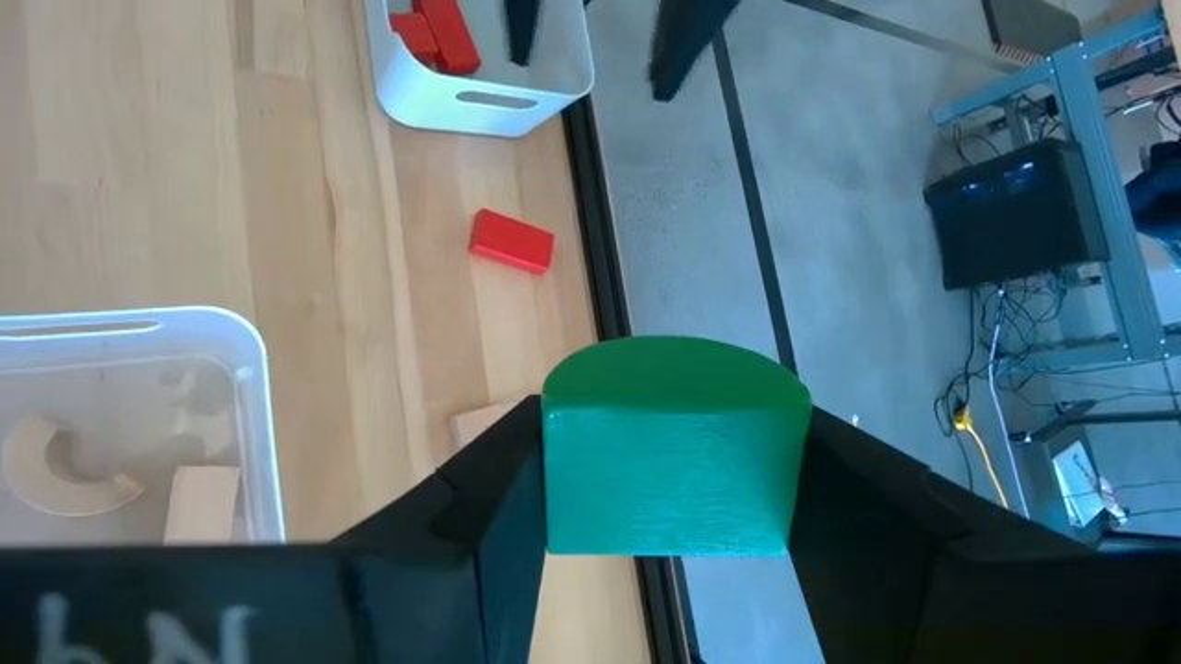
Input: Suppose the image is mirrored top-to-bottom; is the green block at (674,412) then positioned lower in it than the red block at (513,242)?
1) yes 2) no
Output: 2
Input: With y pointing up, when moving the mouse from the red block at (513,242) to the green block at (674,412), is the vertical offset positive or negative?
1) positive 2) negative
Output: 2
